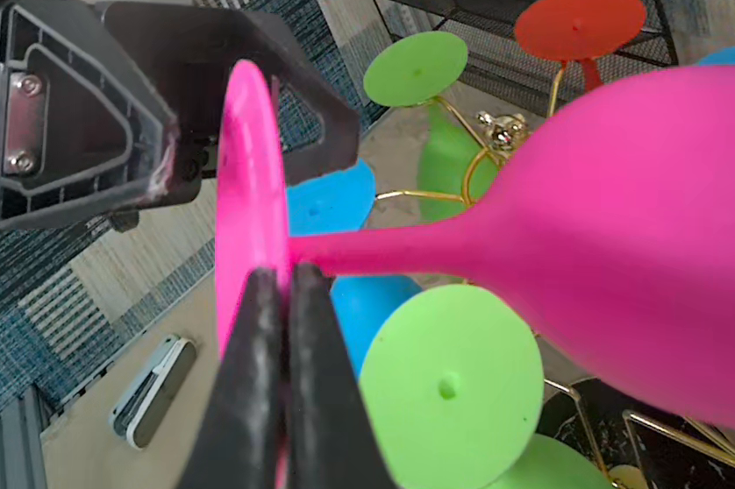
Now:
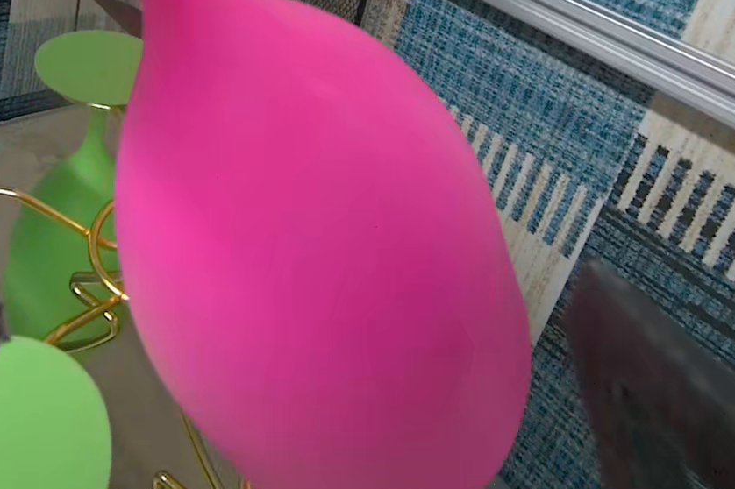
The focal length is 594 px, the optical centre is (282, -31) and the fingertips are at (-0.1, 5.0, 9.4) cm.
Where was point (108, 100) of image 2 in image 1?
[431, 93]
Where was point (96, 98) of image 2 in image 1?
[421, 97]
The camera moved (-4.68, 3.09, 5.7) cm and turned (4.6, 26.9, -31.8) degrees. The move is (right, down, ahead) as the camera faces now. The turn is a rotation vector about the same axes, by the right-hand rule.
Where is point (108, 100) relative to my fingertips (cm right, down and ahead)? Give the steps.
Same point in image 1: (431, 93)
Lens distortion: small, but non-square pixels can throw off triangulation
Depth by eye ≈ 31.3 cm
Right of the camera ≈ -9.2 cm
Down from the camera ≈ 6.5 cm
Offset = (right, down, depth) − fingertips = (-9.2, 6.5, 31.3) − (-0.1, 5.0, 9.4) = (-9.1, 1.5, 21.9) cm
Between the fingers? no
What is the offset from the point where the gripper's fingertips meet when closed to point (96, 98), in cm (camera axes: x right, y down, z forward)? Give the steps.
Same point in image 1: (421, 97)
Lens distortion: small, but non-square pixels can throw off triangulation
Depth by eye ≈ 31.3 cm
Right of the camera ≈ -9.8 cm
Down from the camera ≈ 6.4 cm
Offset = (right, down, depth) − fingertips = (-9.8, 6.4, 31.3) − (-0.1, 5.0, 9.4) = (-9.7, 1.4, 21.9) cm
Between the fingers? no
